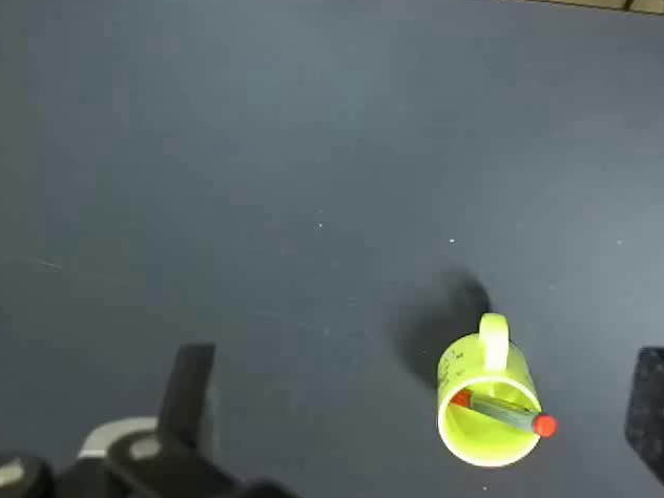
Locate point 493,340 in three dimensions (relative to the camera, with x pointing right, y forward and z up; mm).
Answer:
(138, 671, -80)

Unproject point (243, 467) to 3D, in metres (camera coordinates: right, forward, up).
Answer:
(-0.096, 0.820, -0.236)

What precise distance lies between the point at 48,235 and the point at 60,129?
110 millimetres

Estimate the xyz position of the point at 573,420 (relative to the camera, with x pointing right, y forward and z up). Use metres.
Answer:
(0.233, 0.758, -0.168)

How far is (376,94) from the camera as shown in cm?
68.3

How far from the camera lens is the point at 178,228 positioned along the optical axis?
0.742 metres

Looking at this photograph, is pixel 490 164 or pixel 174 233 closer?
pixel 490 164

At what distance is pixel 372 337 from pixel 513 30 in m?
0.305

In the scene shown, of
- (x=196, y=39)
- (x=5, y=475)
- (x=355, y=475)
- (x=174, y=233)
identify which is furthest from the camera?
(x=355, y=475)

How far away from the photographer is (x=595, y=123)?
2.205 ft

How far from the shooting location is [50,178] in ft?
2.427

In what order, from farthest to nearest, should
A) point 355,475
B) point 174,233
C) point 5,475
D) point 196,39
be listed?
point 355,475
point 174,233
point 196,39
point 5,475

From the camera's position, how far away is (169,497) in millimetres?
101

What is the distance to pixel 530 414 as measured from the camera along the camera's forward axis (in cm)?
67.8

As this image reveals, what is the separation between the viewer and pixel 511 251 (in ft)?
2.342

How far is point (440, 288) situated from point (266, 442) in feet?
0.827

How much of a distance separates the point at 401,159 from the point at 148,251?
0.263 metres

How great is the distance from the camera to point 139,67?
27.43 inches

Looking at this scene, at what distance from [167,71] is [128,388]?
1.101 ft

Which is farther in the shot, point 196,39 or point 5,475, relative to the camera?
point 196,39

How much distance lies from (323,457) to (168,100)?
0.396 meters

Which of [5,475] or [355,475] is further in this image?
[355,475]

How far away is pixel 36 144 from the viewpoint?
731mm
